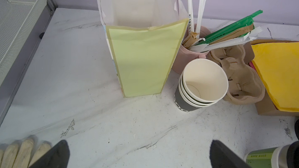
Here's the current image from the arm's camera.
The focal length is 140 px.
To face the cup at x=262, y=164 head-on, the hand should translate 246 millimeters right and 199 millimeters down.
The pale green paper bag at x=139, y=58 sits 159 millimeters from the gripper's fingertips.
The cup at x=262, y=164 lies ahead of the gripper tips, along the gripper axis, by 108 millimeters.
